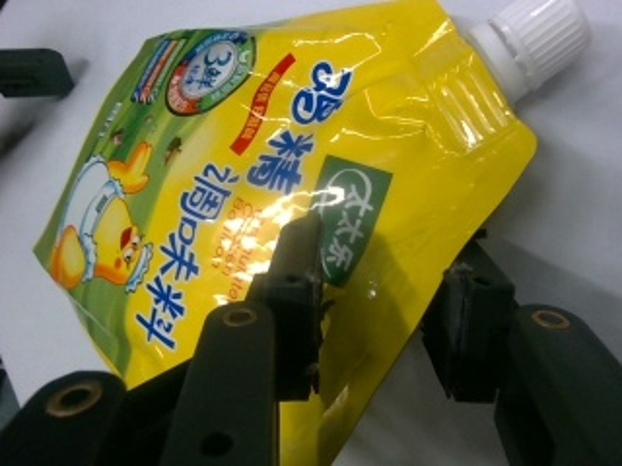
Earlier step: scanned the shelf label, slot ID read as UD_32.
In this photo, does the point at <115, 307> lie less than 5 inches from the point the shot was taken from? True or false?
False.
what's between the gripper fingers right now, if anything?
A yellow and green pouch with a cartoon chick on it is between the fingers.
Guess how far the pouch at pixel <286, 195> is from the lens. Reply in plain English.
The pouch at pixel <286, 195> appears at a camera distance of 4.4 inches.
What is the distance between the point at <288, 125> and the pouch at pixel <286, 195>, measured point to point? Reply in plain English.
The distance from the point at <288, 125> to the pouch at pixel <286, 195> is 0.9 inches.
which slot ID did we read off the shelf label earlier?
UD_32
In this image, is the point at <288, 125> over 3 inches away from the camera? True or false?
True.
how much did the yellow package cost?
I can't tell the price from this photo.
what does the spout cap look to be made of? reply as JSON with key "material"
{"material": "plastic"}
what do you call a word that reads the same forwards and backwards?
It's called a palindrome.
